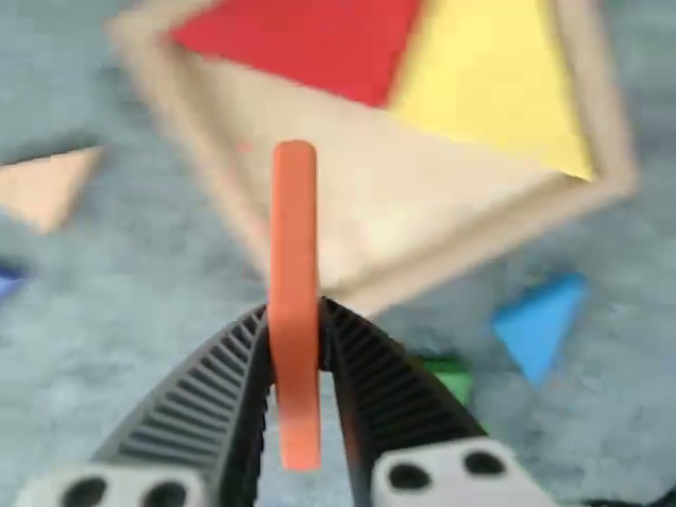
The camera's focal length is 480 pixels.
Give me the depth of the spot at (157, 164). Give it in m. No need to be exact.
0.16 m
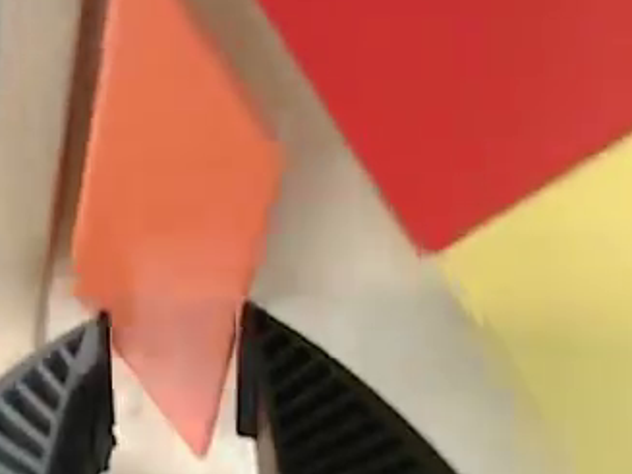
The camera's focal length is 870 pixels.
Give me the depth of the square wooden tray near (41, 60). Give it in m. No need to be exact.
0.11 m
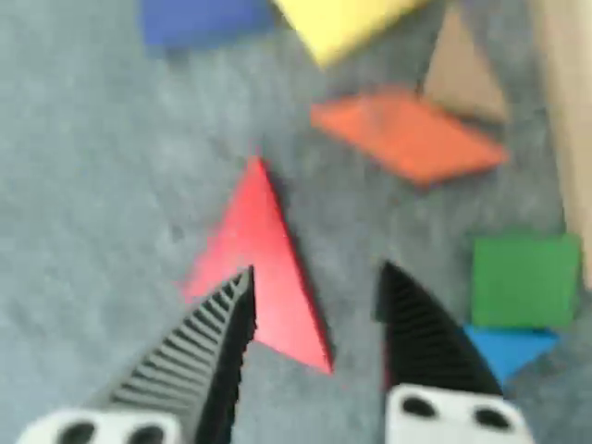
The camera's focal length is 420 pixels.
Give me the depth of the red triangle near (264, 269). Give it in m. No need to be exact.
0.16 m
